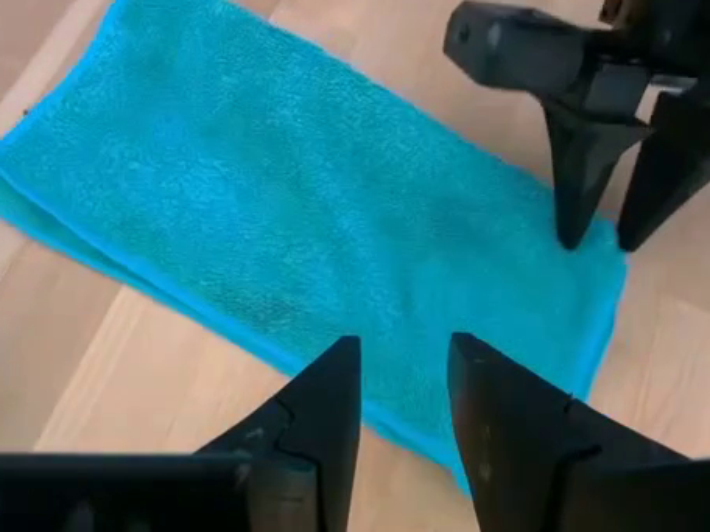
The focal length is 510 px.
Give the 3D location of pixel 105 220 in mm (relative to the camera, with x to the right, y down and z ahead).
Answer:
(-114, -21, 230)

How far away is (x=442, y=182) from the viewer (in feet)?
0.839

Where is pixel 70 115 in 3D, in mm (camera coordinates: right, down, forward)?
(-138, -73, 244)

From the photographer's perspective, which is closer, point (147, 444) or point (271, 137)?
point (147, 444)

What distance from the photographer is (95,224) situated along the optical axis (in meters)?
0.229

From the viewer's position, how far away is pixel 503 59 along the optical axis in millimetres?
185

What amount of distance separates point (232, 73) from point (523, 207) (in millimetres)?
164

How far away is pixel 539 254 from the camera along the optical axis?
250 mm

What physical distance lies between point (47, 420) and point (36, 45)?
7.30 inches

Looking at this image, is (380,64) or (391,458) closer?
(391,458)

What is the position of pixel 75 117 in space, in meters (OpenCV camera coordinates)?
(-0.135, -0.072, 0.244)

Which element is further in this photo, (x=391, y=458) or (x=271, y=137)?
(x=271, y=137)

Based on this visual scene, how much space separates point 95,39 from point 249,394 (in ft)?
0.649

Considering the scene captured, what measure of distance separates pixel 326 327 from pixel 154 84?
150mm

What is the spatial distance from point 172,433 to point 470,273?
152 mm

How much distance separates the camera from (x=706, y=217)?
10.65 inches

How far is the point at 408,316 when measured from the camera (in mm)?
233

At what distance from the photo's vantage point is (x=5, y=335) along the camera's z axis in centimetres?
21.0

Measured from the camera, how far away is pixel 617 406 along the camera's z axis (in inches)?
9.15

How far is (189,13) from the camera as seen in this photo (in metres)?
0.266

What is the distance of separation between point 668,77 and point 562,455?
19.7cm
